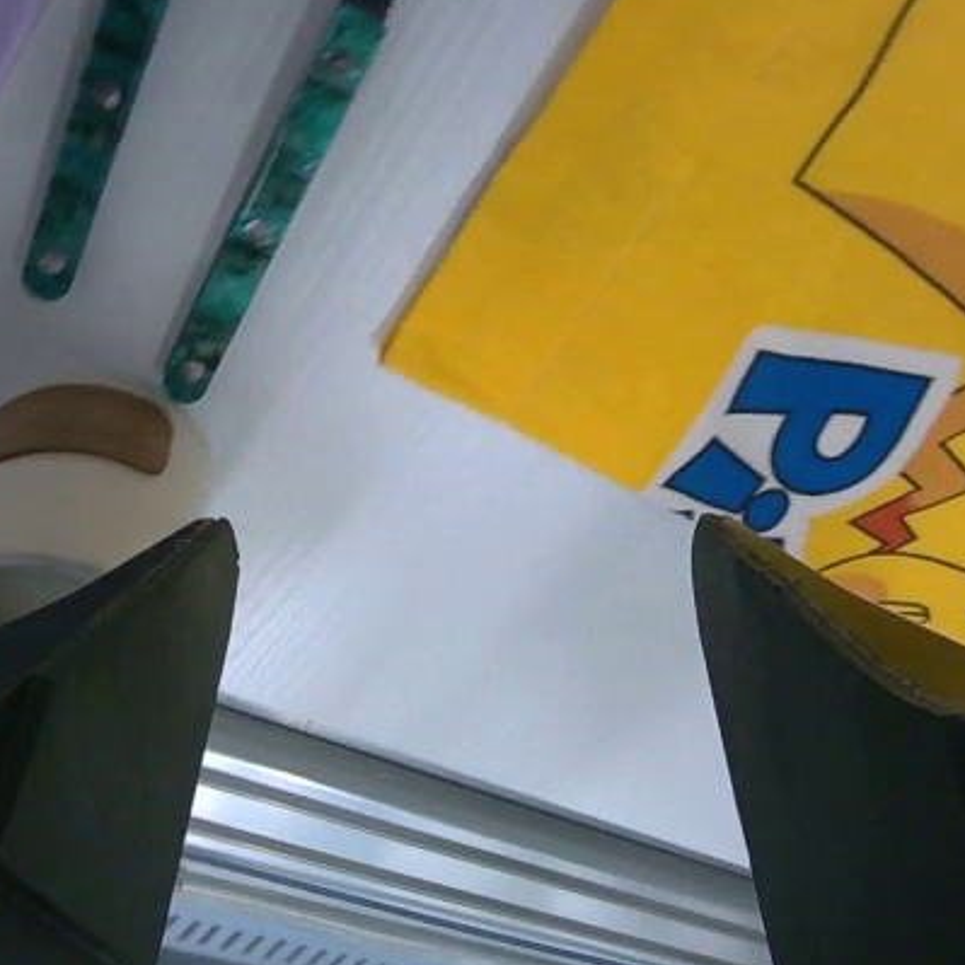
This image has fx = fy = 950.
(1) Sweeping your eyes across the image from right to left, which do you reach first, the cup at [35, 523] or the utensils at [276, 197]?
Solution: the utensils
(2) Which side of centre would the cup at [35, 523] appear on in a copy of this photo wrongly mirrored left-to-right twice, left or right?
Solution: left
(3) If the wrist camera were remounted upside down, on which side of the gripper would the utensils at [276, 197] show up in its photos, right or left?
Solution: right
